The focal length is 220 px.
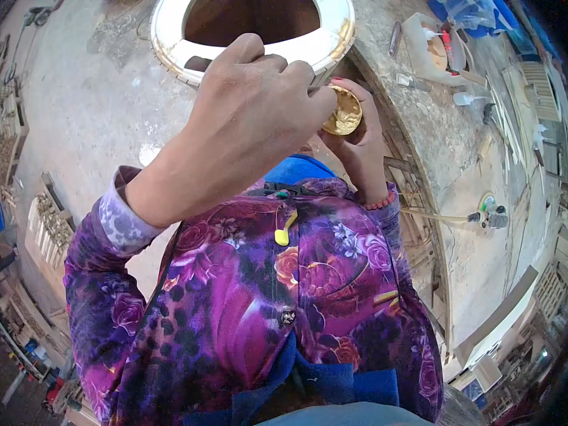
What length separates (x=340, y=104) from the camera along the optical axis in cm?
22.7

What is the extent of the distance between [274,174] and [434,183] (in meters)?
0.408

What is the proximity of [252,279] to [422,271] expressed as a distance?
71.79 inches

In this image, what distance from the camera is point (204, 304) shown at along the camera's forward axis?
0.509 feet

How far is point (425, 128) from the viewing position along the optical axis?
410 mm

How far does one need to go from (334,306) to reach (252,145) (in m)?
0.139

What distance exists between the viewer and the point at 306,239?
199 mm

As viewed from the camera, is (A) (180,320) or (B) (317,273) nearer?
(A) (180,320)

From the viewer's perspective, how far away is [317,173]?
35.6 centimetres

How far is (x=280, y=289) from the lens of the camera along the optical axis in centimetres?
17.0

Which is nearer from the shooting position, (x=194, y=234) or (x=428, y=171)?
(x=194, y=234)

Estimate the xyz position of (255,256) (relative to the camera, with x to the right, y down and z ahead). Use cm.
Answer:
(-2.4, 3.7, 18.4)

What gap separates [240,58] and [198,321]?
0.608 feet

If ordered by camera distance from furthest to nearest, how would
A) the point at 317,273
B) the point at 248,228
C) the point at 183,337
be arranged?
the point at 248,228 → the point at 317,273 → the point at 183,337

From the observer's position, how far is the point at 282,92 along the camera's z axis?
0.365ft

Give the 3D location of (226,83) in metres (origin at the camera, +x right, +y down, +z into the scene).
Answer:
(-0.030, -0.072, 0.103)

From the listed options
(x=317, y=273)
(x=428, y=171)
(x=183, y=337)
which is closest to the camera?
(x=183, y=337)

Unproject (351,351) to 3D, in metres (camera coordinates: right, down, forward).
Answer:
(0.058, 0.111, 0.147)

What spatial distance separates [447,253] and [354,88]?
573 millimetres

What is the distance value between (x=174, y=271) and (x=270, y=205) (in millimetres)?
118

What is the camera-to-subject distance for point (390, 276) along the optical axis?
0.194 m

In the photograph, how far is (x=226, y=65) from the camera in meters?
0.099
